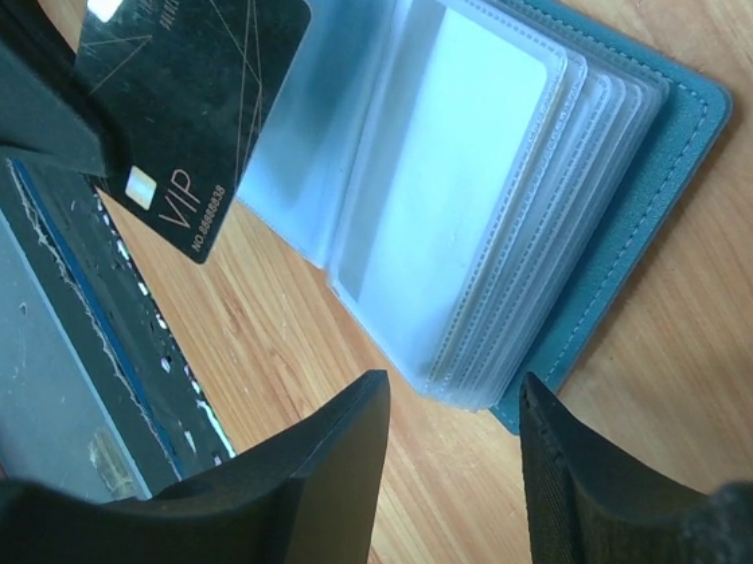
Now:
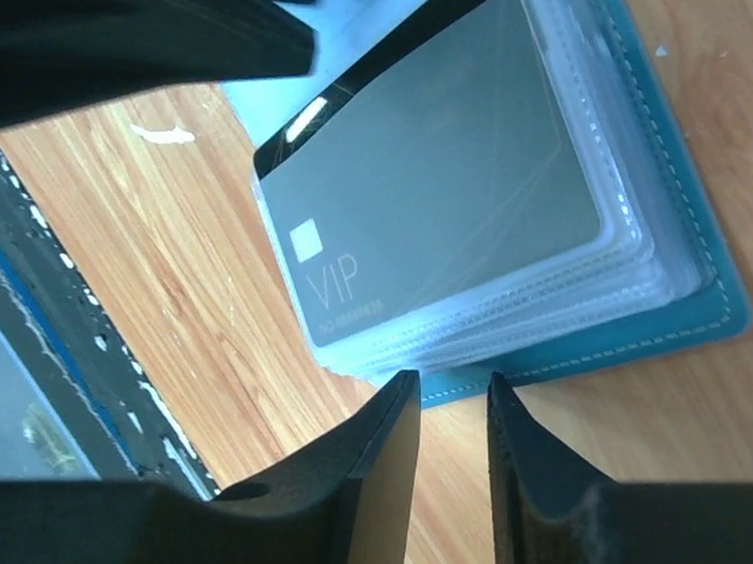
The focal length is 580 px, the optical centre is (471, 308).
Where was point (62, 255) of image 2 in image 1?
[140, 284]
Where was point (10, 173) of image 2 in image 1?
[103, 213]
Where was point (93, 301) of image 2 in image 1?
[162, 325]
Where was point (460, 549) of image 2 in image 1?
[485, 554]
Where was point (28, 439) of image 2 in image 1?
[93, 464]
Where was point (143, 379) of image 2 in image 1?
[200, 398]
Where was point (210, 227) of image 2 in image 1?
[269, 249]
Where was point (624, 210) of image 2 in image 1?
moved
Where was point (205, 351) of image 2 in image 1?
[258, 366]
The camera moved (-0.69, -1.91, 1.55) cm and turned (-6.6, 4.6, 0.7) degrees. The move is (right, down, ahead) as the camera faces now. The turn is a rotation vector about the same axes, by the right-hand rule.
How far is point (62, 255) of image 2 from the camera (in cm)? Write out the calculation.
Match in image 1: (140, 284)
Lens distortion: small
With the camera's turn undone = (140, 284) rotated by (6.6, -4.6, -0.7) degrees = (70, 218)
Disparity in y = 218 - 255 = -37 px
Pixels from centre = 218 - 308 = -90 px
Depth = (focal length * move down - pixels from centre * move ahead) / disparity = (580 * (-1.91) - (-90) * 1.55) / (-37) = (-1107.8 - (-139.5)) / (-37) = -968.3 / (-37) = 26.2 cm
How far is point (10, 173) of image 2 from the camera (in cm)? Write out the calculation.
Match in image 1: (103, 213)
Lens distortion: too large to triangulate
Depth by eye ~ 26.0 cm
